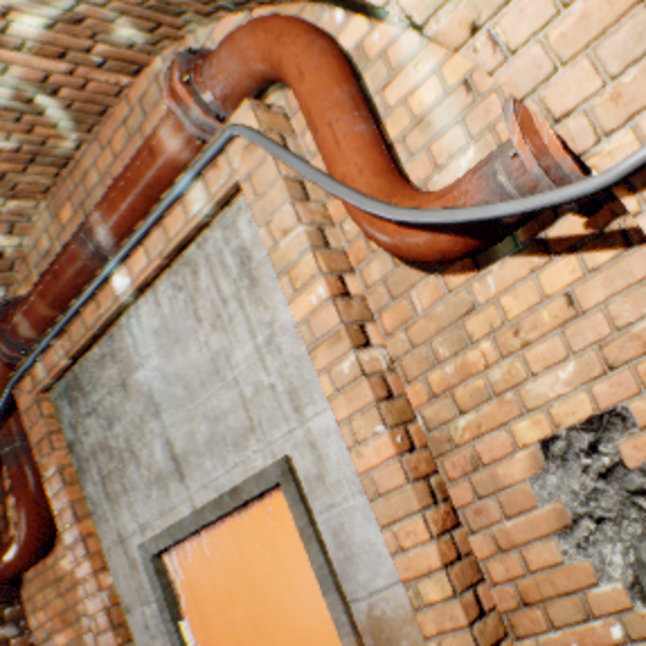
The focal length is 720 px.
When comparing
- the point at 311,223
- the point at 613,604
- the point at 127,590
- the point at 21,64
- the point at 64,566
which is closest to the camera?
the point at 613,604

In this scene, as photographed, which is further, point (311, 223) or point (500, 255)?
point (311, 223)

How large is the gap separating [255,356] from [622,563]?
1594 millimetres

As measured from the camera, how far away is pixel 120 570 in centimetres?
385

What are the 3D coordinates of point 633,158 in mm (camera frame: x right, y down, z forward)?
(668, -352, 1460)

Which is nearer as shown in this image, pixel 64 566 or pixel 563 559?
pixel 563 559

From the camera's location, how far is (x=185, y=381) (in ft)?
10.8

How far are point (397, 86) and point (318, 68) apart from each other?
255mm

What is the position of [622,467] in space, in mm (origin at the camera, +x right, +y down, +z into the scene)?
(851, 411, 1895)

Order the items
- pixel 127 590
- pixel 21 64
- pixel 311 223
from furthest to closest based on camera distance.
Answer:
pixel 127 590 → pixel 21 64 → pixel 311 223

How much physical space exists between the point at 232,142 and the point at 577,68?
4.91 ft

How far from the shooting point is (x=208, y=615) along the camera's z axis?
11.0 ft

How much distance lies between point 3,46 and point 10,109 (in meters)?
0.42

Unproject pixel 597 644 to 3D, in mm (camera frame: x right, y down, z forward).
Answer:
(822, 969, 1986)

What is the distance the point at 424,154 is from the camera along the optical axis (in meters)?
2.35

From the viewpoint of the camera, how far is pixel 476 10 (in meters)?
1.65

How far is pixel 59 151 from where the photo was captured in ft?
12.7

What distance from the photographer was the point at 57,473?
4.06 m

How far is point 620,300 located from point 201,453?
200 centimetres

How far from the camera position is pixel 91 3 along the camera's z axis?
2.90 m

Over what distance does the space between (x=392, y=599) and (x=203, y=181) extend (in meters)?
1.71

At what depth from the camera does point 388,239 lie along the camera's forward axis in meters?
2.24

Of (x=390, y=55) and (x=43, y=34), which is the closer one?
(x=390, y=55)
